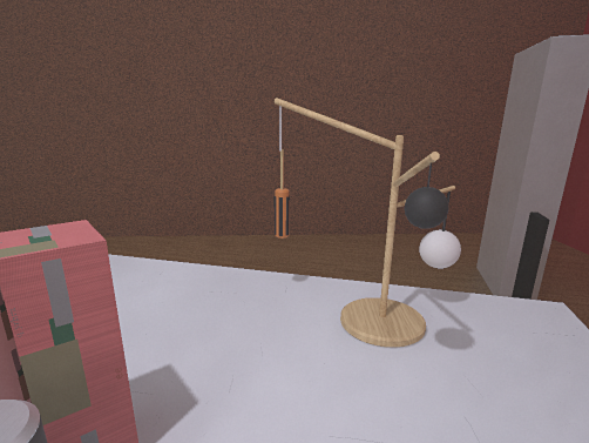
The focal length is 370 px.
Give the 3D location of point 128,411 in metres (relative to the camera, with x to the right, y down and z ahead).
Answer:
(-0.139, 0.159, 0.294)

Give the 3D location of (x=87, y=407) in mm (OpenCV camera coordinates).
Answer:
(-160, 144, 272)

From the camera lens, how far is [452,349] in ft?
1.562

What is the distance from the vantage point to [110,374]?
0.278m

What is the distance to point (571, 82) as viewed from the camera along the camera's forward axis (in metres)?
1.854

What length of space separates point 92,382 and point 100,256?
0.100m

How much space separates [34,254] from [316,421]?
28.7cm

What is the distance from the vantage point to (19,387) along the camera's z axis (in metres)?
0.289

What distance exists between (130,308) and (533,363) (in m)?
0.560

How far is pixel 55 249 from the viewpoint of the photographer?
238 mm

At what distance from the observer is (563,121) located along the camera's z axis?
1.900m

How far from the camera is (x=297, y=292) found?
628 mm

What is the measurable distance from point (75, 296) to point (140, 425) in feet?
0.567

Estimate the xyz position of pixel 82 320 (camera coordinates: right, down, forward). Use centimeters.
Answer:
(-15.3, 7.2, 25.7)

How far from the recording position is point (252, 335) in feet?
1.634

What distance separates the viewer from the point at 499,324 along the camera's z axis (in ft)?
1.760
